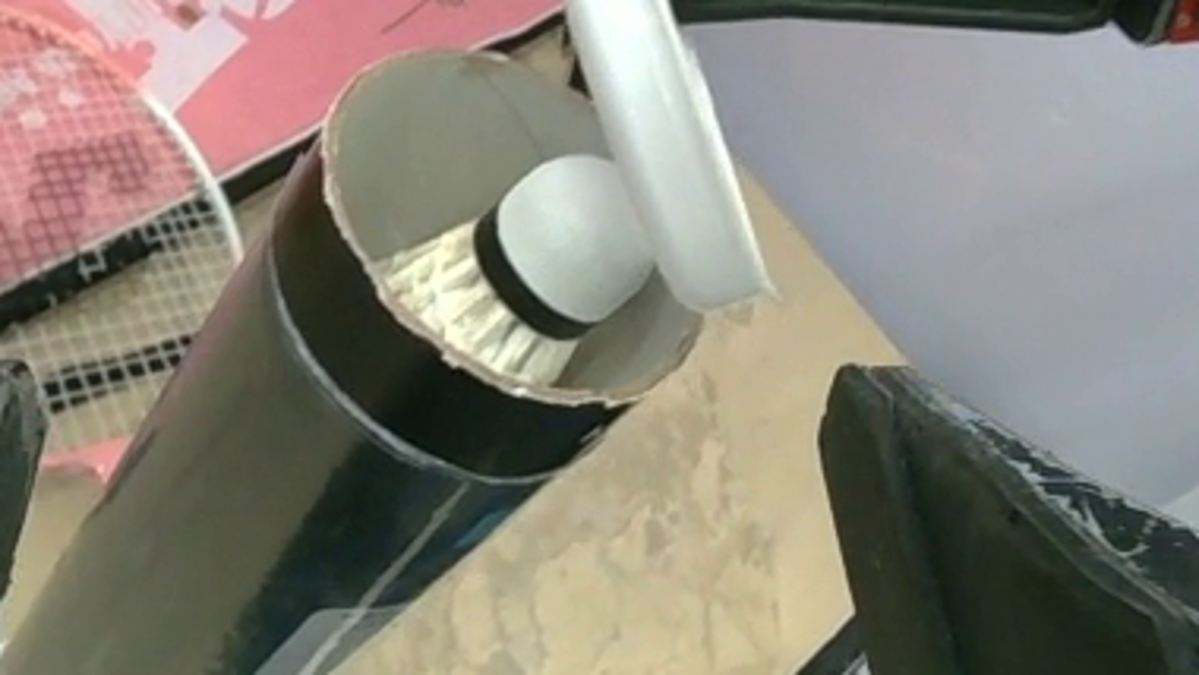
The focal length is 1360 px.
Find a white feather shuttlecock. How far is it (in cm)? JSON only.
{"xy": [537, 269], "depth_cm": 19.1}
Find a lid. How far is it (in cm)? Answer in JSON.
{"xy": [638, 64], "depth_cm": 16.9}
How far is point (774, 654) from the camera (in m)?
0.688
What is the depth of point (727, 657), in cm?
67.0
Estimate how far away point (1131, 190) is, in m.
0.809
